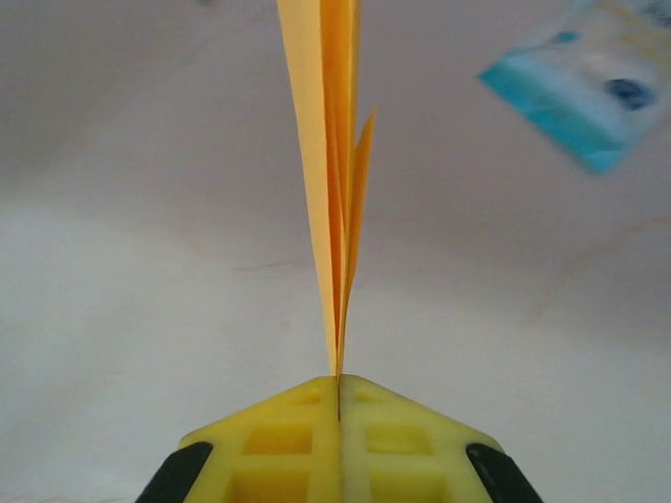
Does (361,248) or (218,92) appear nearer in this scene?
(361,248)

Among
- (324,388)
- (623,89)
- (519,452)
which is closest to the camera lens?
(324,388)

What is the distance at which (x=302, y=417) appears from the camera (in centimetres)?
7.2

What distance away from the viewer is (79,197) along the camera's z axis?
258mm

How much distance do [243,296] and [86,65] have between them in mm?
200

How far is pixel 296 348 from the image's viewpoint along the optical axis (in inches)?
8.87

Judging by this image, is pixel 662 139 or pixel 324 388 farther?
pixel 662 139

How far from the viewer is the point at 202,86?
0.886 ft

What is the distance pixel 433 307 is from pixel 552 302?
6.4 cm

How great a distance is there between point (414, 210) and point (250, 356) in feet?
0.41

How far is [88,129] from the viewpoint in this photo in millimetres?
269

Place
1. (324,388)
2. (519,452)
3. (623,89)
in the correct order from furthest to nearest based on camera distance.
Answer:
(623,89) → (519,452) → (324,388)

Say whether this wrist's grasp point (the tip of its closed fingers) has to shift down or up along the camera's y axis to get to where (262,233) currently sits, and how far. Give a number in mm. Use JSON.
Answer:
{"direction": "up", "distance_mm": 44}

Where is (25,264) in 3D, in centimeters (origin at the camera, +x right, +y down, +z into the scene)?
(-18.9, 0.8, 25.0)

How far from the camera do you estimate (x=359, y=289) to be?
23.0 centimetres

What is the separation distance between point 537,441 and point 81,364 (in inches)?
9.83

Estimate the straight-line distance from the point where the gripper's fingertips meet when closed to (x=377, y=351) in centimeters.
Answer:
13.1

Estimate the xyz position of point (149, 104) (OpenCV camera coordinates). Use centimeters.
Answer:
(-12.2, -9.7, 27.0)

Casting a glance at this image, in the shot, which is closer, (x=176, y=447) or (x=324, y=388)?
(x=324, y=388)

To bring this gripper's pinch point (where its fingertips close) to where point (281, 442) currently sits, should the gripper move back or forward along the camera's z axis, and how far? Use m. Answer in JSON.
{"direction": "back", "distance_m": 0.021}

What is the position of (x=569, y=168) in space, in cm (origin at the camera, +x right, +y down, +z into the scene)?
(13.8, -4.9, 23.8)

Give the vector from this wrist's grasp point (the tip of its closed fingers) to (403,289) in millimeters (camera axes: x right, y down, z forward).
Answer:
(37, -12, 135)

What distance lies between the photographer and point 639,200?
230 millimetres

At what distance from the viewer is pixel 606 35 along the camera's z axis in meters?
0.24

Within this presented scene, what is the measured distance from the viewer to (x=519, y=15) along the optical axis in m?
0.26

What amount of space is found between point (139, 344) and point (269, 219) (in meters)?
0.10

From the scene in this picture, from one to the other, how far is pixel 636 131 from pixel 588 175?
0.03 m
